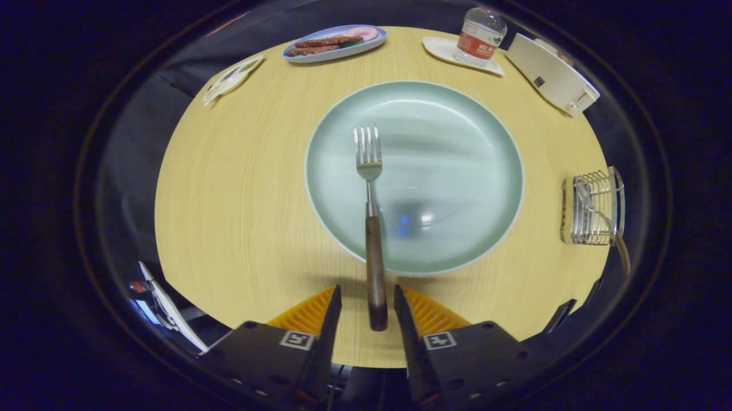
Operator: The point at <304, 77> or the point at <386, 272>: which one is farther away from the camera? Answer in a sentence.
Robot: The point at <304, 77>, it's more distant.
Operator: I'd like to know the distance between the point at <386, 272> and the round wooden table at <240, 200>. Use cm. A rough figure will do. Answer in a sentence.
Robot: The distance is about 19 cm.
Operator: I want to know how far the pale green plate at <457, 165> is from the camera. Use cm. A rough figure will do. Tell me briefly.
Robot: Close to 16 cm.
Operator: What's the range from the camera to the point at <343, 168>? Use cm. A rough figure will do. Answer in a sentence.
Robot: It's 17 cm away.
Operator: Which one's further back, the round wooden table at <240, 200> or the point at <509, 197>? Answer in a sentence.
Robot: The round wooden table at <240, 200>, it's more distant.
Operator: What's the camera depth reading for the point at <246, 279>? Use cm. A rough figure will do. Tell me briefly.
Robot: Around 17 cm.
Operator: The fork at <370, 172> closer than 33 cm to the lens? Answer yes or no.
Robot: yes
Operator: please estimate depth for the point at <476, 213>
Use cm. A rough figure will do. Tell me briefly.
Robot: Roughly 15 cm.
